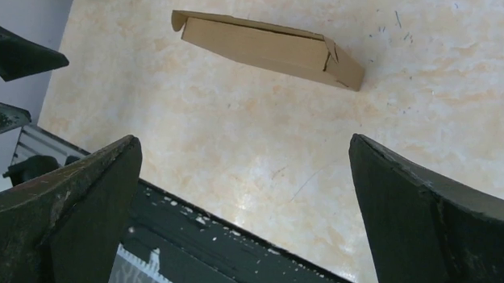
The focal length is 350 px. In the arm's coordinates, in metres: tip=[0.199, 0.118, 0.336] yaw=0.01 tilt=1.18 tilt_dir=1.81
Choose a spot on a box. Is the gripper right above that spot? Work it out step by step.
Box: pixel (293, 52)
Spot straight below the gripper: (376, 167)
Gap right in the picture ~ -0.051 m
Gap up in the picture ~ 0.114 m
Picture right, in the arm's axes = (cos(yaw), sin(yaw)) = (cos(0.01), sin(0.01)) = (1.000, 0.010)
Picture up, in the arm's axes = (-sin(yaw), cos(yaw)) = (-0.010, 1.000)
Move = gap right * picture right + gap up * picture up = -0.051 * (1.000, 0.010) + 0.114 * (-0.010, 1.000) = (-0.052, 0.113) m
Target = tip + move = (0.199, 0.118) + (-0.052, 0.113) = (0.147, 0.231) m
Distance to move = sqrt((-0.052)**2 + 0.113**2) = 0.124 m
Lined up (within 0.02 m)? 0.124 >= 0.02, so no
